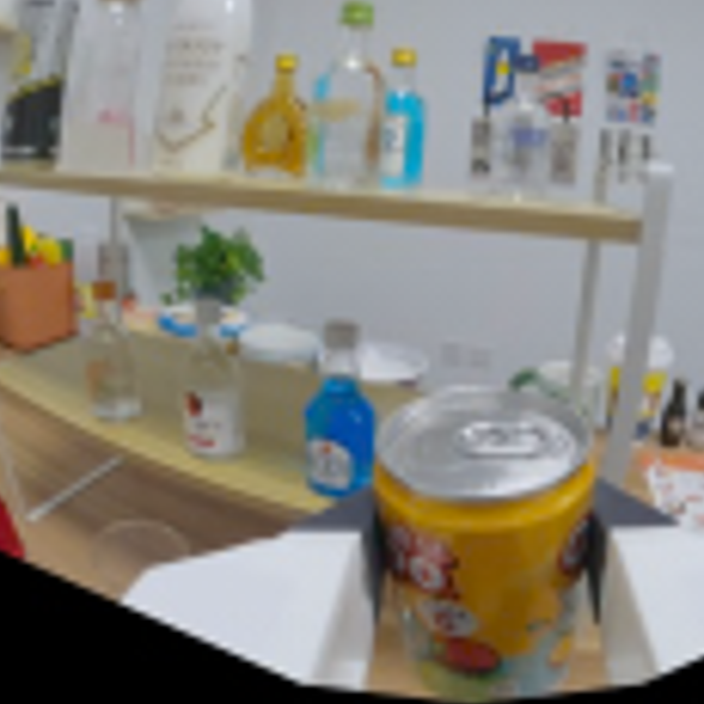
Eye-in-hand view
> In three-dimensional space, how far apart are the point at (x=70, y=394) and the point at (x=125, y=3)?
My estimate is 29.0cm.
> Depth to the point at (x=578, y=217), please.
About 19.8cm.
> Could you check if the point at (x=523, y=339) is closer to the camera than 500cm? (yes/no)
yes
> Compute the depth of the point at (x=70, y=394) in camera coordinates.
38.7cm or so.
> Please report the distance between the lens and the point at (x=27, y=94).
It's roughly 30.9cm from the lens.
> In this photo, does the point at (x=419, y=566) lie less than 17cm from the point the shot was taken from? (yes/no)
yes
